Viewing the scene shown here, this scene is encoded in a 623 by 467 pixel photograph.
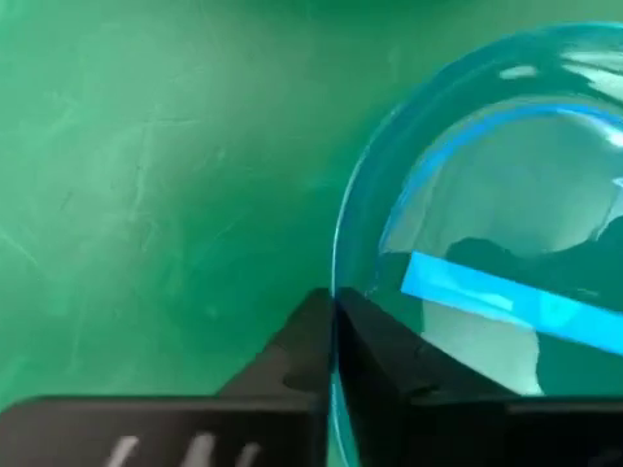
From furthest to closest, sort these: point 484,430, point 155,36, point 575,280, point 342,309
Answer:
point 575,280, point 155,36, point 342,309, point 484,430

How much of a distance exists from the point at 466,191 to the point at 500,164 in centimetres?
1.3

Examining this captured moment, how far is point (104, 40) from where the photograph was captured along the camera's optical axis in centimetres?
10.9

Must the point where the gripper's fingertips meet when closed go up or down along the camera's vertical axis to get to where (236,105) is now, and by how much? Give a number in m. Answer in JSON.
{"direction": "up", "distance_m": 0.057}

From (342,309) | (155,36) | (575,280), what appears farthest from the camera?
(575,280)

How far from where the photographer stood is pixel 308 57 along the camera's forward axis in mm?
125

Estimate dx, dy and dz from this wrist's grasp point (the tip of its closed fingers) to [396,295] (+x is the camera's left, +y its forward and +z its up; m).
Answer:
(-0.021, 0.020, 0.001)

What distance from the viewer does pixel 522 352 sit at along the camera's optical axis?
0.13 m

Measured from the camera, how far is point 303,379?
0.06m

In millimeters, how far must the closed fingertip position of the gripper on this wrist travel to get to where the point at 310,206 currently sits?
34

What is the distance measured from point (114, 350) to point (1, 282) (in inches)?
1.40

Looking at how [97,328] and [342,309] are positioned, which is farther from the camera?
[97,328]

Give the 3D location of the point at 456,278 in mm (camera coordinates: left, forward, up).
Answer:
(-44, 130, -14)

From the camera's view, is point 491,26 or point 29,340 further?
point 491,26

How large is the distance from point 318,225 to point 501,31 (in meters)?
0.08

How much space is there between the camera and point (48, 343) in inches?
4.49

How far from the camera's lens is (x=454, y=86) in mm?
129

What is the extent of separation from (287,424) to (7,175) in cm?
11.2

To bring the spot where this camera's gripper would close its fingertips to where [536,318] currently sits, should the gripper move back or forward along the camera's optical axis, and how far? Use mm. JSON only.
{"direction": "forward", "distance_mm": 24}

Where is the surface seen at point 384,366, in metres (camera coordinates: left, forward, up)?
(-0.011, 0.066, -0.021)

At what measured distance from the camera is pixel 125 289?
0.389 ft

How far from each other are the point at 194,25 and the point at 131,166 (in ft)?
0.14

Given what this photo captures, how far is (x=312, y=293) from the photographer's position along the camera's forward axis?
0.10 metres

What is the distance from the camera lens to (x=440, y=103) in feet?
0.42

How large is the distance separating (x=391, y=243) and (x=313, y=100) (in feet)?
0.16

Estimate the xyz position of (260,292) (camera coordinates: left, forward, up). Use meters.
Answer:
(0.016, 0.127, -0.018)
